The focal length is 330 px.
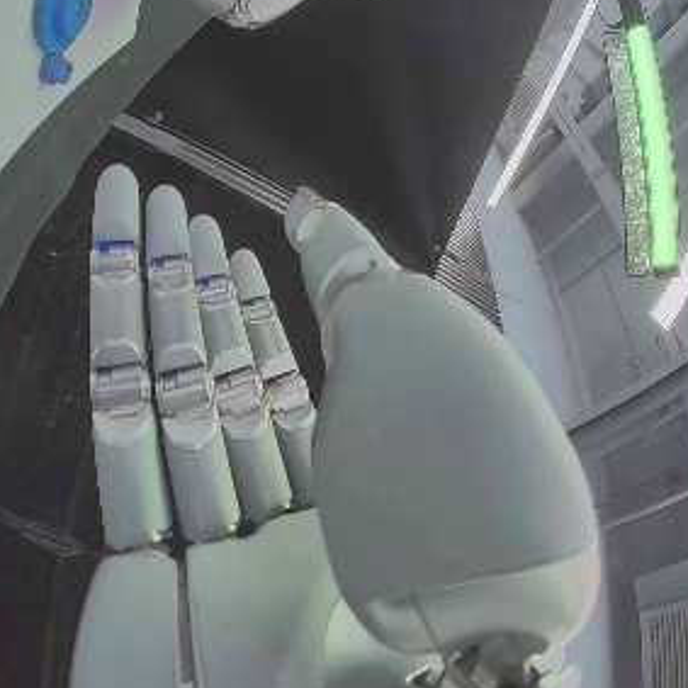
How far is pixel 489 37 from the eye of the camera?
76.1 cm

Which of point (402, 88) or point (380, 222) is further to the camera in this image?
point (380, 222)

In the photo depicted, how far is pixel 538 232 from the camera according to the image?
2484 millimetres

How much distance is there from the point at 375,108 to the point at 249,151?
39.4 cm

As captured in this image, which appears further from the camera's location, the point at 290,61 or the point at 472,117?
the point at 472,117

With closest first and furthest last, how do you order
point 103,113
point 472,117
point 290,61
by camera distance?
point 103,113 → point 290,61 → point 472,117

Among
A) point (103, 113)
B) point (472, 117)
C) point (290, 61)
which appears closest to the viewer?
point (103, 113)

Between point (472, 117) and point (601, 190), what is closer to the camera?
point (472, 117)

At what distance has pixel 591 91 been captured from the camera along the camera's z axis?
1.935 m

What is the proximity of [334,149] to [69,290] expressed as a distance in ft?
2.615

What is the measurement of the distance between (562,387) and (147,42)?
2.646 metres

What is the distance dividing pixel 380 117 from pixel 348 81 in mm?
135

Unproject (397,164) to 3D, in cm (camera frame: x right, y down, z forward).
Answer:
(17.2, -46.5, 98.5)

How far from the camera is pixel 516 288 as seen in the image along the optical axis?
2.113 metres

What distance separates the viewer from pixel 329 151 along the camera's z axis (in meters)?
0.931

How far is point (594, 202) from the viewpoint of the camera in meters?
2.019

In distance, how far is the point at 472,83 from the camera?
84.7 centimetres

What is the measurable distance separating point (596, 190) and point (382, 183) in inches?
82.97

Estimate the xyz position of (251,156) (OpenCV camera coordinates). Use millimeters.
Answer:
(-285, -451, 908)

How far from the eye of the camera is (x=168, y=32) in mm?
343

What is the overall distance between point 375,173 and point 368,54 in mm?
311

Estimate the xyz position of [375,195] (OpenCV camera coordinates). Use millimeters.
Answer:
(105, -396, 1044)

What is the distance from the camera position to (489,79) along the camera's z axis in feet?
2.763
